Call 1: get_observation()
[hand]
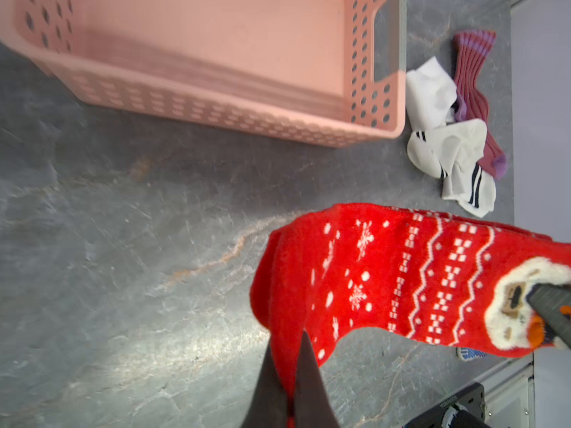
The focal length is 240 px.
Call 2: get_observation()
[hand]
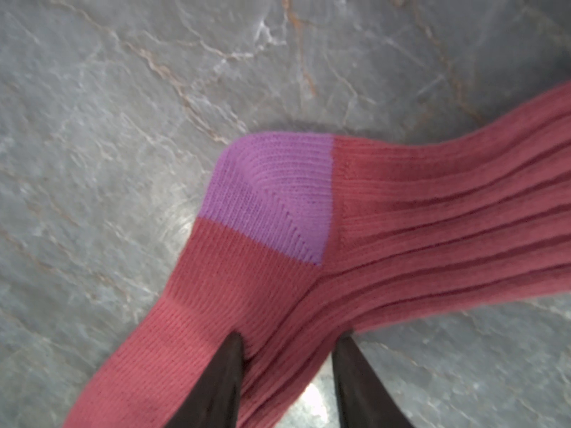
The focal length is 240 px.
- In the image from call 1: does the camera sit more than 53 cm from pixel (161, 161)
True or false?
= false
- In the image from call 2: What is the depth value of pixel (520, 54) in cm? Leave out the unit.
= 7.5
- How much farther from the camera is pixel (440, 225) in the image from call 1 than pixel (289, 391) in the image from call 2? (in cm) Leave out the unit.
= 6.7
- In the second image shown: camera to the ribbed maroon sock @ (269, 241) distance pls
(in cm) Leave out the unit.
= 8.5
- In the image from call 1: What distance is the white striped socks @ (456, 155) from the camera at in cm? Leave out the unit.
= 39.2
